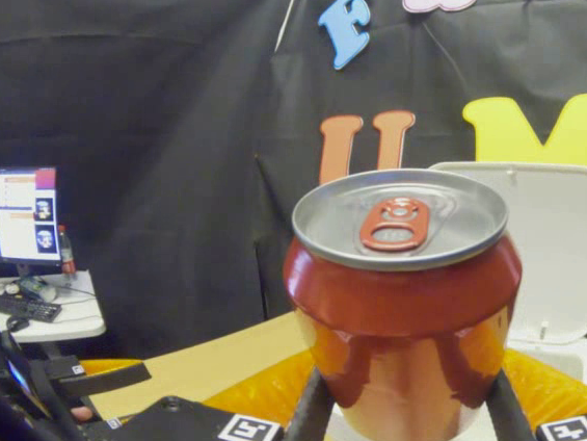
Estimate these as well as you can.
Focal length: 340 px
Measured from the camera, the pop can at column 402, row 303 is 6.7 centimeters away.
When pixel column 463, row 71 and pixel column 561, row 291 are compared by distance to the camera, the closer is pixel column 561, row 291.
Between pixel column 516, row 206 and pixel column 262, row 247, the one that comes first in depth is pixel column 516, row 206.
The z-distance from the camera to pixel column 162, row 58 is 98.9 centimeters.
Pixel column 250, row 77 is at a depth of 115.1 centimeters.
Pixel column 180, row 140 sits 107.7 centimeters from the camera.
